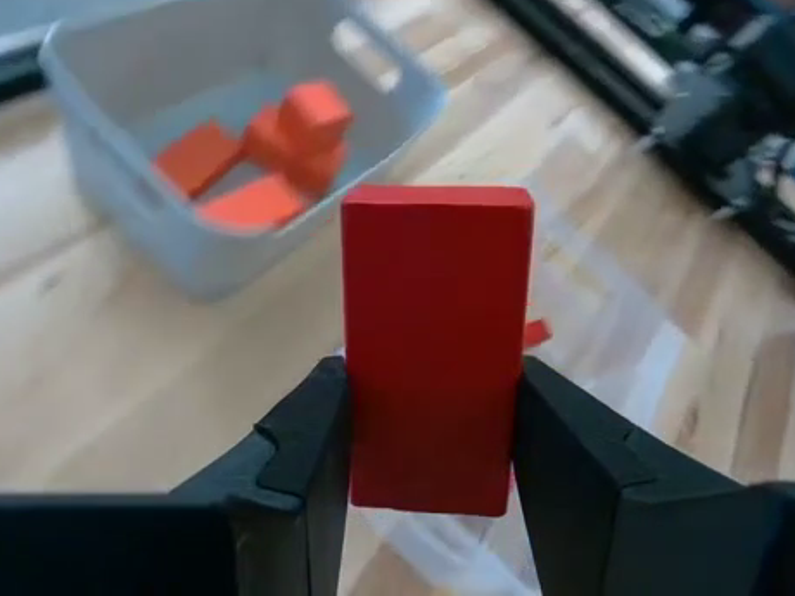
If a divider is placed between the deep red block at <438, 240> and the orange cube at <196, 161>, on which side of it in the image does the deep red block at <438, 240> end up, right or left?
Answer: right
If the gripper drifted off the orange cube at <196, 161> and ended up over the deep red block at <438, 240>, which way did it drift, right or left?
Answer: right
